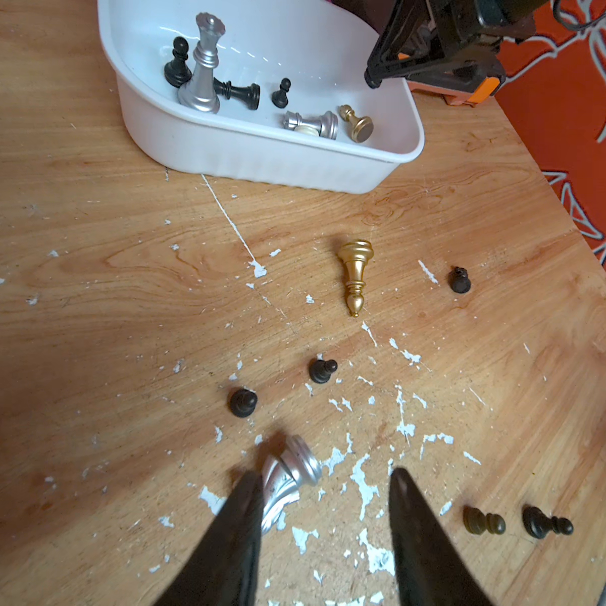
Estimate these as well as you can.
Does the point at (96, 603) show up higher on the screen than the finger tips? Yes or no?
No.
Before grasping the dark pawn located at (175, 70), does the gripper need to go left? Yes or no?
yes
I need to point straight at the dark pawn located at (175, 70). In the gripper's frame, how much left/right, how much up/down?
The gripper should go 118 mm to the left and 114 mm up.
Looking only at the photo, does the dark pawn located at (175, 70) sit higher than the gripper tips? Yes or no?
Yes.
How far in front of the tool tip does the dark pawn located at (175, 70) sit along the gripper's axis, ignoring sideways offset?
Close to 251 mm.
